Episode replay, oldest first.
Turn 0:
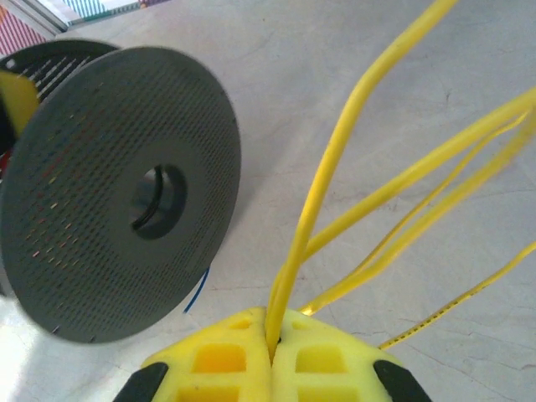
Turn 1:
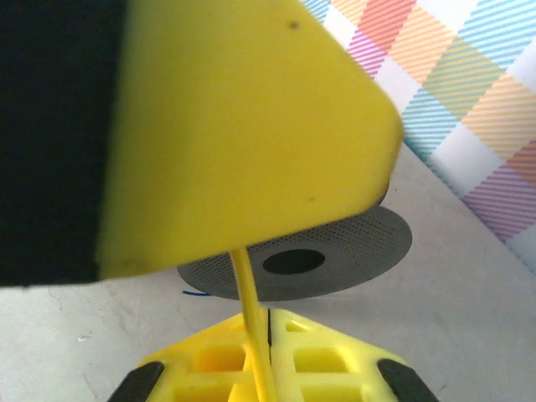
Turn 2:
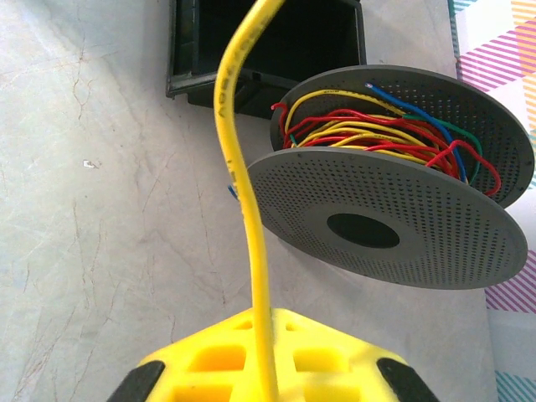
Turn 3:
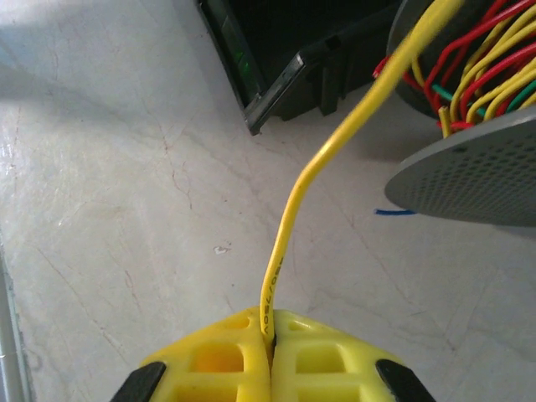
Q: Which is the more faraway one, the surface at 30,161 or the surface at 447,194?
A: the surface at 30,161
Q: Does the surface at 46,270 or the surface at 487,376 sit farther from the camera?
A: the surface at 46,270
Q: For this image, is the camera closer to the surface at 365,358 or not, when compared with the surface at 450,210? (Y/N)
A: Y
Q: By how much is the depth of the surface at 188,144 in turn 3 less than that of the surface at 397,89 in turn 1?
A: 0.329 meters
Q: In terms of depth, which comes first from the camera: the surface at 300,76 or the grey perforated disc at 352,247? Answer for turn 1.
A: the surface at 300,76
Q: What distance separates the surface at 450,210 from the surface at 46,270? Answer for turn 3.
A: approx. 0.274 meters
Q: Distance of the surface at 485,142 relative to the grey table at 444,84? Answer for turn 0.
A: approx. 0.073 meters
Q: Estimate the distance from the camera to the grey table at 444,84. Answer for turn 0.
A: approx. 0.311 meters
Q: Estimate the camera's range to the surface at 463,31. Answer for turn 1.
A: approx. 0.457 meters
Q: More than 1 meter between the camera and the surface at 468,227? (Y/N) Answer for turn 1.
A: N
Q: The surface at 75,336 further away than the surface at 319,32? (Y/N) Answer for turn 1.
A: Y
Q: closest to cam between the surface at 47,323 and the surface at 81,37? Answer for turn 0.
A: the surface at 47,323
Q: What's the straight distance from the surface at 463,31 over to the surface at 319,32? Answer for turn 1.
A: approx. 0.552 meters
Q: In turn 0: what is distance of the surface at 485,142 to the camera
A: approx. 0.276 meters
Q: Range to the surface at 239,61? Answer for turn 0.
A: approx. 0.437 meters
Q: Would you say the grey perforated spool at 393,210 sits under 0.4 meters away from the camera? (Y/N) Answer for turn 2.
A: Y
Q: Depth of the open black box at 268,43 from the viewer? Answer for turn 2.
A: approx. 0.357 meters
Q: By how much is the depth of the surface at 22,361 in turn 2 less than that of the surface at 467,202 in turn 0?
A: 0.055 meters
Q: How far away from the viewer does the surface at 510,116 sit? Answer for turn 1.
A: approx. 0.440 meters
